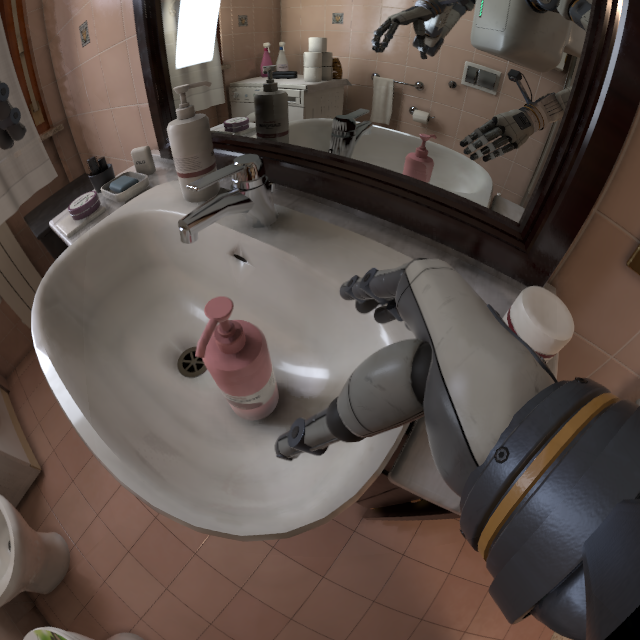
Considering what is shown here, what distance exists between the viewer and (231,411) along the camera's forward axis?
384 millimetres

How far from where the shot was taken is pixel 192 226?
301mm

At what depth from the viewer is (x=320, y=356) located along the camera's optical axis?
1.299 feet

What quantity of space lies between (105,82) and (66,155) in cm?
65.4

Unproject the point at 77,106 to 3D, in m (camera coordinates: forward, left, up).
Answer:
(0.699, 0.964, 0.848)

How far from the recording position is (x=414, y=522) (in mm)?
861

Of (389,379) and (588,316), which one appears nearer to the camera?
(389,379)

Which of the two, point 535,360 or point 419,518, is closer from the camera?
point 535,360

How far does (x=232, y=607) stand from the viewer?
651 mm

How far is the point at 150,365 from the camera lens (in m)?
0.420

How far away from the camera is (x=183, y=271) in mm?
493

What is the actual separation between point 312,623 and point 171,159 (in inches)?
55.74

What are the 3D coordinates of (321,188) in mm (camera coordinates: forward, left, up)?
(440, -2, 205)

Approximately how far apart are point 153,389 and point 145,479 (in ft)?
0.693

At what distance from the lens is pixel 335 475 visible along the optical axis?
229 mm

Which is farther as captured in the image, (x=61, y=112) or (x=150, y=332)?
(x=61, y=112)

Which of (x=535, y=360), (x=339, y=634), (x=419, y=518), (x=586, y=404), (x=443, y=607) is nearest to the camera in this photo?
(x=586, y=404)

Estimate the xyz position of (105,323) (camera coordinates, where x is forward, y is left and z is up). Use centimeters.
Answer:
(43.4, 37.4, -0.6)

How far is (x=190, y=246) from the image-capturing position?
46.5 centimetres

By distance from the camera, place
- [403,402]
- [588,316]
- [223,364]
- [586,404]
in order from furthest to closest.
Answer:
[588,316] → [223,364] → [403,402] → [586,404]

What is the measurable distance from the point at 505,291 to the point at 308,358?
300mm

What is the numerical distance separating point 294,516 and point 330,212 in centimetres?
42.8

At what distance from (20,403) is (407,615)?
2.018 metres
